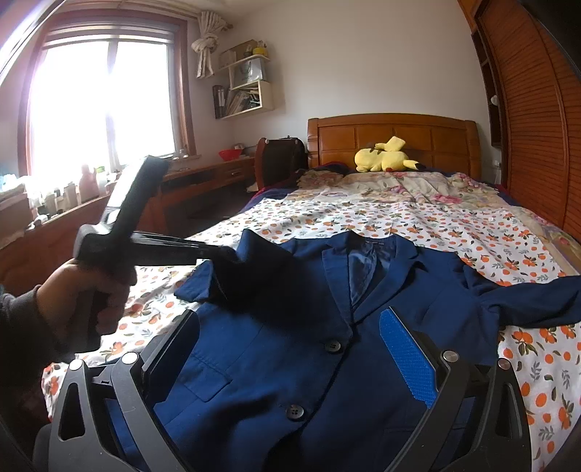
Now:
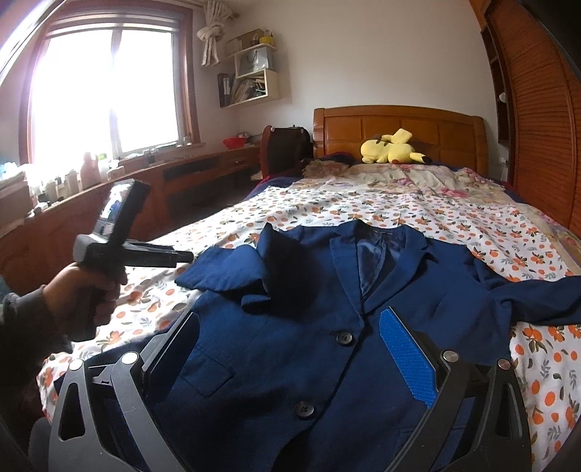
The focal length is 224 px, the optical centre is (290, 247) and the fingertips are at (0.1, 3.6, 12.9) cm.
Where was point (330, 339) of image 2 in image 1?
[320, 347]
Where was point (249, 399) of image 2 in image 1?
[244, 403]
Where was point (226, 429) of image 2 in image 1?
[223, 430]
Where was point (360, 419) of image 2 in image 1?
[348, 420]
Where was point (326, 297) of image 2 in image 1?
[317, 307]
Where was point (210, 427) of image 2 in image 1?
[208, 429]
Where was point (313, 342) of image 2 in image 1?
[303, 350]
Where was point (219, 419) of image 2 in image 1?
[216, 421]
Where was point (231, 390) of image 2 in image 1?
[227, 395]
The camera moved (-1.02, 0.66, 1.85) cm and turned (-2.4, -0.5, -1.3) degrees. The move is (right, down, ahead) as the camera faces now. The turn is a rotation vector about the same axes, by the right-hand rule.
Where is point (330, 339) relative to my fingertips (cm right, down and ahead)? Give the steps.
Match in image 1: (320, 347)
Lens distortion: small
With the camera's turn undone = (320, 347) rotated by (2.4, 0.5, 1.3) degrees = (319, 337)
Disparity in x = 319 - 330 = -11 px
Pixels from centre = 319 - 290 = 29 px
Depth = (focal length * move right - pixels from centre * move ahead) / disparity = (224 * (-1.02) - 29 * 1.85) / (-11) = (-228.48 - 53.65) / (-11) = -282.13 / (-11) = 25.6 cm
Right of the camera ≈ 5.0 cm
Down from the camera ≈ 11.4 cm
Offset = (right, down, depth) - fingertips = (5.0, 11.4, 25.6) - (0.1, 3.6, 12.9) = (4.9, 7.8, 12.7) cm
Would the fingertips close on that exact spot? no
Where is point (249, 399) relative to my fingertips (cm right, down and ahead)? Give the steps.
Match in image 1: (244, 403)
Lens distortion: too large to triangulate
Estimated depth ≈ 18.0 cm
Right of the camera ≈ -4.0 cm
Down from the camera ≈ 15.0 cm
Offset = (right, down, depth) - fingertips = (-4.0, 15.0, 18.0) - (0.1, 3.6, 12.9) = (-4.1, 11.4, 5.1) cm
Would the fingertips close on that exact spot? no
